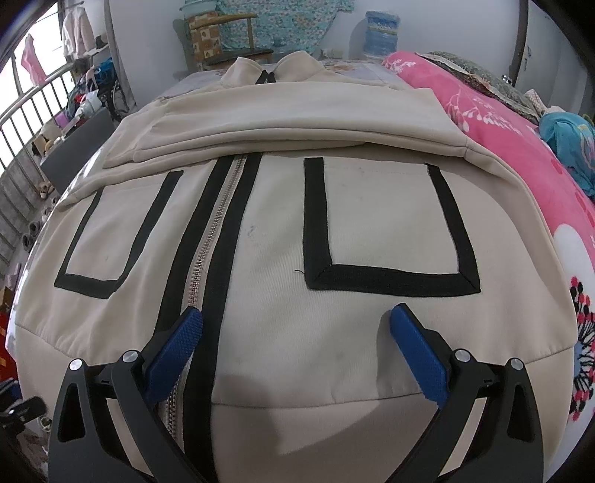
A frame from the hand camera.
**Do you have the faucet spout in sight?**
No.

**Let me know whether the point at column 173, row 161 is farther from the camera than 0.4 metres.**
No.

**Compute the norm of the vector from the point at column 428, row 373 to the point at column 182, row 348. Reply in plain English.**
The distance separating the point at column 428, row 373 and the point at column 182, row 348 is roughly 0.100 metres.

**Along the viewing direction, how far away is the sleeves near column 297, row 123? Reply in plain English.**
Looking through the camera, the sleeves near column 297, row 123 is about 0.174 metres away.

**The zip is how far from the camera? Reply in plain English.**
Along the camera's viewing axis, the zip is 0.139 metres out.

